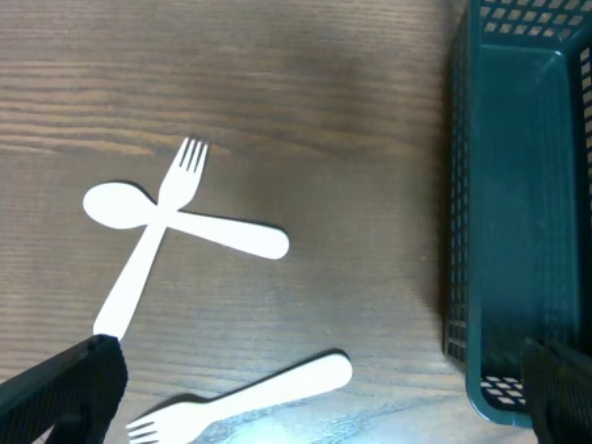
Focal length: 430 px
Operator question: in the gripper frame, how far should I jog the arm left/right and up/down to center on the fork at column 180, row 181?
10.6 cm left, 5.5 cm down

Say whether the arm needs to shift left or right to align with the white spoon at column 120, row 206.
left

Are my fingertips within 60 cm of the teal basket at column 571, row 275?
yes

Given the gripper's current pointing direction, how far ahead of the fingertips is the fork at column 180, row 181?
23.5 cm

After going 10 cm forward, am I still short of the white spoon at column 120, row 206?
yes

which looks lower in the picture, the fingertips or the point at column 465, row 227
the fingertips

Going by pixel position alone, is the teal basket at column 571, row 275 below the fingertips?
no

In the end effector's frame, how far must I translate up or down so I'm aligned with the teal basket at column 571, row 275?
11.6 cm down

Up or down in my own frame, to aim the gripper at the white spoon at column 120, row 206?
down

